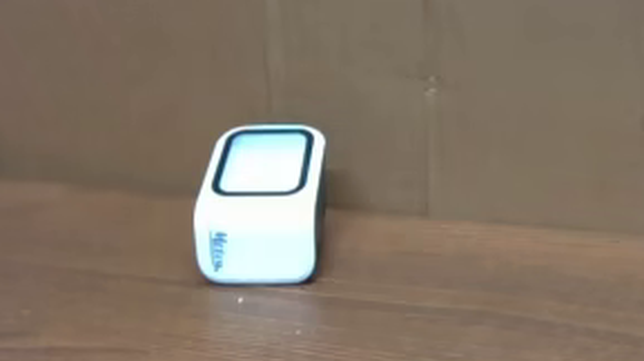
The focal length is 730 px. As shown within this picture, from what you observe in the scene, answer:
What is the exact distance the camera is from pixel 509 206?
2.048 feet

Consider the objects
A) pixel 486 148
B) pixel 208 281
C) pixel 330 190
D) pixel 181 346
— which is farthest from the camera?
pixel 330 190

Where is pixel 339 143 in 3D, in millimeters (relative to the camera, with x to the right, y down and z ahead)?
(18, -33, 667)

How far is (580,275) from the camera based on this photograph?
0.530 m

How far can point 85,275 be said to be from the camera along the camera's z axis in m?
0.589

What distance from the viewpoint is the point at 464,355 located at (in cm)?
44.2

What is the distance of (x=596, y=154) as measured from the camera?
0.581m

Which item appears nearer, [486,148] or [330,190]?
[486,148]

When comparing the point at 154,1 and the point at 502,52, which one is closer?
the point at 502,52

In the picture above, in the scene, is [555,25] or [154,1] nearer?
[555,25]

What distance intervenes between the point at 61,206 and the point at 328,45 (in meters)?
0.310

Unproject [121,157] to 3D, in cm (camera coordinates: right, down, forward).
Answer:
(-20.2, -2.2, 76.8)

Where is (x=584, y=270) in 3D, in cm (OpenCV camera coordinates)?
(20.2, 6.9, 53.3)

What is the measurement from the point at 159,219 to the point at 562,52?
0.386 meters

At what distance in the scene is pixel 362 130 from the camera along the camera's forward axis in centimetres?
65.4

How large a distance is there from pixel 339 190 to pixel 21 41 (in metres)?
0.357

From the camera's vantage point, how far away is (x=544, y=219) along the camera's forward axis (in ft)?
2.018

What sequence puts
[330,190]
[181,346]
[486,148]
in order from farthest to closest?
[330,190] → [486,148] → [181,346]

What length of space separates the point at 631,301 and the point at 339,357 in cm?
21.2

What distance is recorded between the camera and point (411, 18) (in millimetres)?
605

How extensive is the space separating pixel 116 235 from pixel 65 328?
0.517 feet

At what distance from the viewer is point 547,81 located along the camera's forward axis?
0.578 m

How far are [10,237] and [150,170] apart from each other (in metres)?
0.150
